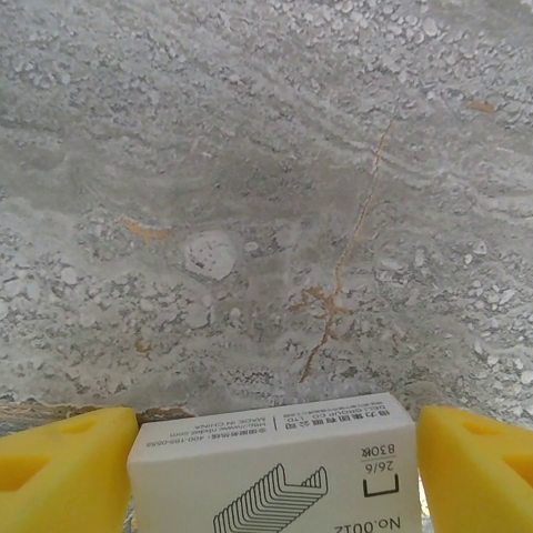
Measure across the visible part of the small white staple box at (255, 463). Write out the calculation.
Physical size ≈ 5.3 cm
Edge pixels: (128, 463), (415, 463)
Apparent size = 415 - 128 = 287 px
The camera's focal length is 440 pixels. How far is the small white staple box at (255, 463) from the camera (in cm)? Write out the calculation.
Distance from the camera = focal length · physical size / apparent size = 440 · 5.3 / 287 = 8.1 cm
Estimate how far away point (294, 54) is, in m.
0.09
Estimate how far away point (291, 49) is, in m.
0.09
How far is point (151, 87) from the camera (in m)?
0.09
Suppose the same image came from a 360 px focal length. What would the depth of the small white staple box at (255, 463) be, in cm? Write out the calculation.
Distance from the camera = focal length · physical size / apparent size = 360 · 5.3 / 287 = 6.6 cm
